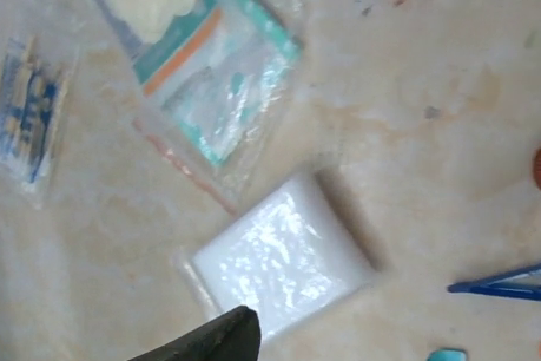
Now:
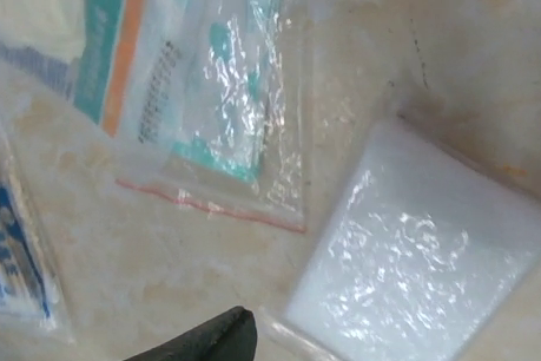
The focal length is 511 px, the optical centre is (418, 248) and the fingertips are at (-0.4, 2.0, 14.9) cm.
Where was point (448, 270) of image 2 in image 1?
[301, 274]
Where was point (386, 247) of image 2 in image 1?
[272, 243]
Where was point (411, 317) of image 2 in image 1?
[267, 294]
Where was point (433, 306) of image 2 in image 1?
[283, 292]
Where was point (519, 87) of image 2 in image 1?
[383, 193]
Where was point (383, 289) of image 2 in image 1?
[259, 268]
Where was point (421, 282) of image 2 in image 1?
[282, 274]
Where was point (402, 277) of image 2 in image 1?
[273, 266]
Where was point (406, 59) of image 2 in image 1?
[332, 146]
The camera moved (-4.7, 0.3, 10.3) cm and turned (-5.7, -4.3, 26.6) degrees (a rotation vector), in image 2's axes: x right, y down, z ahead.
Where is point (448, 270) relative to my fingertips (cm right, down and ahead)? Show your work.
Match in image 1: (301, 274)
Lens distortion: small
Without the rotation = (301, 274) rotated by (5.7, 4.3, -26.6) degrees = (352, 265)
Shift in x = 352 − 448 = -96 px
Pixels from centre = 352 − 418 = -66 px
Depth = (focal length × move right − pixels from centre × move ahead) ÷ shift = (511 × (-4.7) − (-66) × 10.3) ÷ (-96) = (-2401.7 − (-679.8)) ÷ (-96) = -1721.9 ÷ (-96) = 17.9 cm
Right of the camera = (x − centre x) × depth ÷ focal length = (448 − 418) × 17.9 ÷ 511 = 1.1 cm
Down from the camera = (y − centre y) × depth ÷ focal length = (270 − 248) × 17.9 ÷ 511 = 0.8 cm
Offset = (right, down, depth) − fingertips = (1.1, 0.8, 17.9) − (-0.4, 2.0, 14.9) = (1.5, -1.2, 3.0) cm
Between the fingers? no
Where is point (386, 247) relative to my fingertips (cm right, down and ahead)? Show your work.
Match in image 1: (272, 243)
Lens distortion: small
Without the rotation = (272, 243) rotated by (5.7, 4.3, -26.6) degrees = (313, 251)
Shift in x = 313 − 386 = -73 px
Pixels from centre = 313 − 418 = -105 px
Depth = (focal length × move right − pixels from centre × move ahead) ÷ shift = (511 × (-4.7) − (-105) × 10.3) ÷ (-73) = (-2401.7 − (-1081.5)) ÷ (-73) = -1320.2 ÷ (-73) = 18.1 cm
Right of the camera = (x − centre x) × depth ÷ focal length = (386 − 418) × 18.1 ÷ 511 = -1.1 cm
Down from the camera = (y − centre y) × depth ÷ focal length = (247 − 248) × 18.1 ÷ 511 = 0.0 cm
Offset = (right, down, depth) − fingertips = (-1.1, 0.0, 18.1) − (-0.4, 2.0, 14.9) = (-0.7, -2.0, 3.2) cm
Between the fingers? no
